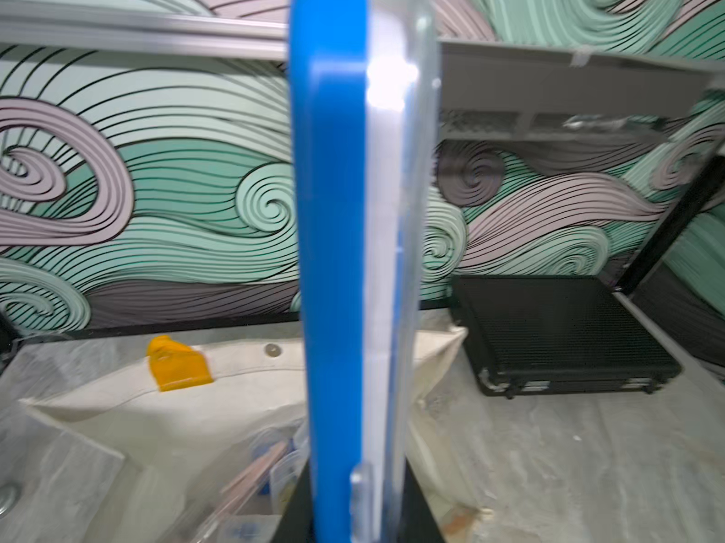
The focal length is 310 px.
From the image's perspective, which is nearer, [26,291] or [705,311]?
[26,291]

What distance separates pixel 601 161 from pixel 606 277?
30.3cm

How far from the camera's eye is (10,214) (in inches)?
15.44

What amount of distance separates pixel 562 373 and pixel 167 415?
0.483 m

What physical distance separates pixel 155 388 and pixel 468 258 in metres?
0.527

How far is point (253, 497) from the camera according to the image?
32.1cm

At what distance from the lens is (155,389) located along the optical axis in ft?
0.749

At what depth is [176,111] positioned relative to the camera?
0.363 m

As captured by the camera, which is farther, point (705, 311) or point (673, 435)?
point (705, 311)

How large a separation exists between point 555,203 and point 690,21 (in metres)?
0.253

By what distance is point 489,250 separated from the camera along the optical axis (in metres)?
0.597

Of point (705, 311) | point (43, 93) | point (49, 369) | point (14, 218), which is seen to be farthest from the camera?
point (705, 311)

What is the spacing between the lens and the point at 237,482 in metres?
0.323

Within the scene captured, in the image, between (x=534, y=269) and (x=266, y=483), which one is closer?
(x=266, y=483)

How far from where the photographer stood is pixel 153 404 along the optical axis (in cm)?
23.0

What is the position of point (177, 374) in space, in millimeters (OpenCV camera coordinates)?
(-141, 74, 231)

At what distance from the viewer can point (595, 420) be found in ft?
1.487

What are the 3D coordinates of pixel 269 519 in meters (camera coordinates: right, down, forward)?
(-0.084, 0.209, 0.272)

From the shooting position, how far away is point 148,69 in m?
0.333

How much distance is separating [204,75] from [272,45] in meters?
0.089

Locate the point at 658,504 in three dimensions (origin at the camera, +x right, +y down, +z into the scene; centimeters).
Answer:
(36.4, 26.8, 37.9)

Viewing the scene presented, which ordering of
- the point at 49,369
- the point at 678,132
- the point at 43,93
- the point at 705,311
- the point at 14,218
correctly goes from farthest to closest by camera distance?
the point at 705,311
the point at 678,132
the point at 49,369
the point at 14,218
the point at 43,93

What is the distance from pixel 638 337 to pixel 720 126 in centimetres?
36.2
